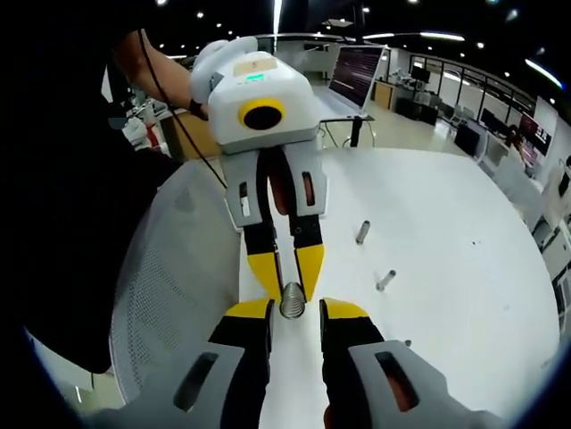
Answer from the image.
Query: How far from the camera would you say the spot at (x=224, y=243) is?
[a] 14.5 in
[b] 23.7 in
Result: [a]
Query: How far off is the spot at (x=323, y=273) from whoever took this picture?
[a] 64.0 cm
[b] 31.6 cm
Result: [b]
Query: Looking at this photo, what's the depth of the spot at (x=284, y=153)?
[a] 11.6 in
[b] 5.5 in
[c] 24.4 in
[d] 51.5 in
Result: [b]
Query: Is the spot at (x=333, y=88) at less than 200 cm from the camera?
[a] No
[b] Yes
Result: [b]
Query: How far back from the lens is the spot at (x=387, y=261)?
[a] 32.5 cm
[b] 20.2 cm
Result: [a]
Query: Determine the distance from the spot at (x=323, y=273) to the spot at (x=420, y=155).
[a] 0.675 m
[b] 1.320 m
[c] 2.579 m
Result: [a]
